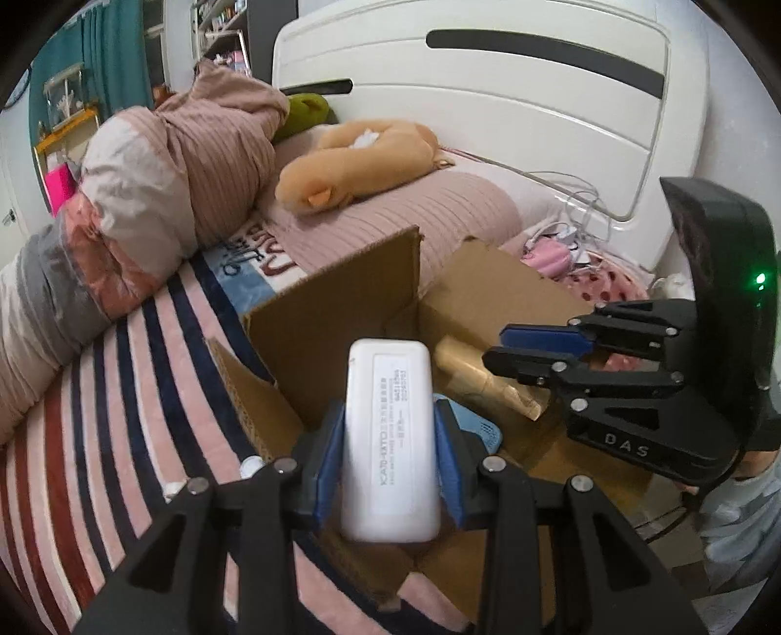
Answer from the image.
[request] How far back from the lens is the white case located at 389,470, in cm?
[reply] It's about 9 cm away.
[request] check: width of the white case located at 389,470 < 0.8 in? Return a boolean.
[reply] false
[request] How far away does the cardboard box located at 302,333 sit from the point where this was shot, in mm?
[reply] 181 mm, roughly.
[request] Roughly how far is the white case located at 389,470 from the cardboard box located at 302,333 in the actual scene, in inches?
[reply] Roughly 4 in.
